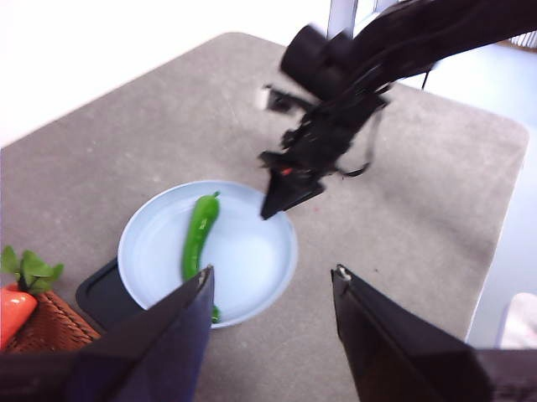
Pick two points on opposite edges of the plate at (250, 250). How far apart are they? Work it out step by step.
True span ~ 22.9 cm
Edge pixels: (125, 228), (292, 273)
Span in pixels = sqrt((292 - 125)**2 + (273 - 228)**2) = 173 px
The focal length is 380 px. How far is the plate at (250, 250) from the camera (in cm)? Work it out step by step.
Depth = focal length * true span / span in pixels = 380 * 22.9 / 173 = 50.3 cm
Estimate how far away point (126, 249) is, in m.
0.49
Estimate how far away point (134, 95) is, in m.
0.81
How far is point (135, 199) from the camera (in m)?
0.60
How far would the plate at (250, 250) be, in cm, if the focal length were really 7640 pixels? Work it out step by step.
Depth = focal length * true span / span in pixels = 7640 * 22.9 / 173 = 1011.3 cm
